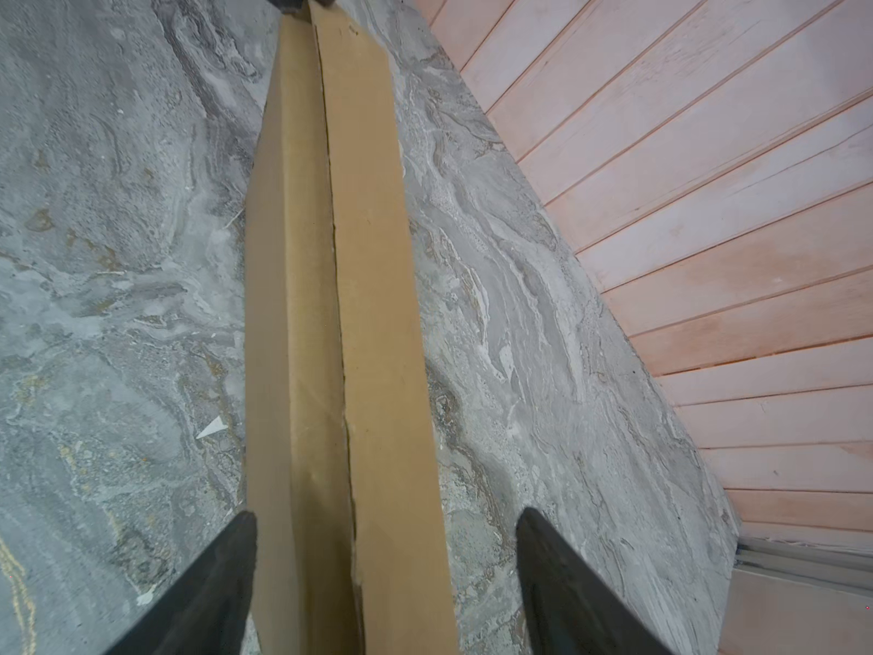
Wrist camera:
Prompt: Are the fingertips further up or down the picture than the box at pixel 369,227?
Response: Down.

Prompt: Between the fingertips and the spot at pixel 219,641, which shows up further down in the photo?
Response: The spot at pixel 219,641.

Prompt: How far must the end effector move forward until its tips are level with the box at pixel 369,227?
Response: 83 millimeters forward.

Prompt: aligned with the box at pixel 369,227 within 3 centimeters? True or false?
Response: false

